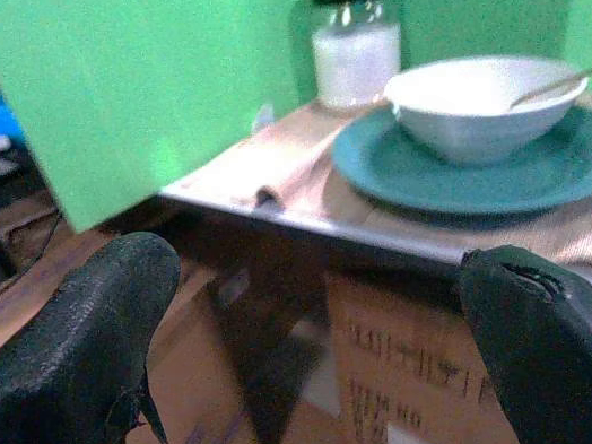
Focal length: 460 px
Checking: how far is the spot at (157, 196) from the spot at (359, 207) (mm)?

221 mm

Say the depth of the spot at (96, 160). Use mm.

423 mm

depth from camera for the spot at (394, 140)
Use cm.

46.2 cm

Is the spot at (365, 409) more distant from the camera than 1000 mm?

no

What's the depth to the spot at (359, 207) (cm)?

39.3 cm

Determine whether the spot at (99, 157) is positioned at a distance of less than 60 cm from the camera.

yes

